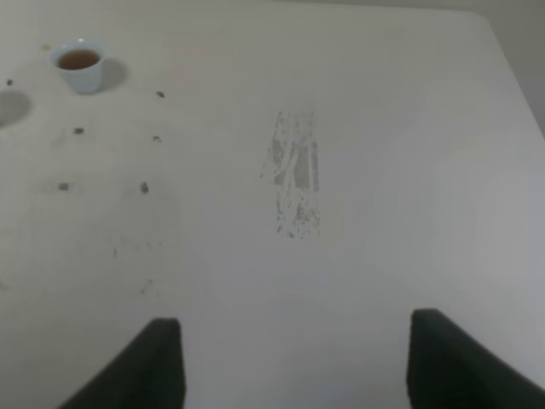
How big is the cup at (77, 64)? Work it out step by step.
Physical size: about 5.4 cm
Opposite edges: (77, 41), (77, 92)
Apparent size = 92 - 41 = 51 px
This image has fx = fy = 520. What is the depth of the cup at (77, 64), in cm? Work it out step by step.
Distance from the camera = focal length * physical size / apparent size = 520 * 5.4 / 51 = 55.1 cm
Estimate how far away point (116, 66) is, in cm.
58.6
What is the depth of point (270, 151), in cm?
51.7
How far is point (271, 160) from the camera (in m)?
0.508
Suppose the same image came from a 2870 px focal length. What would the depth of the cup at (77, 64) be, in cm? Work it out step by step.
Distance from the camera = focal length * physical size / apparent size = 2870 * 5.4 / 51 = 303.9 cm
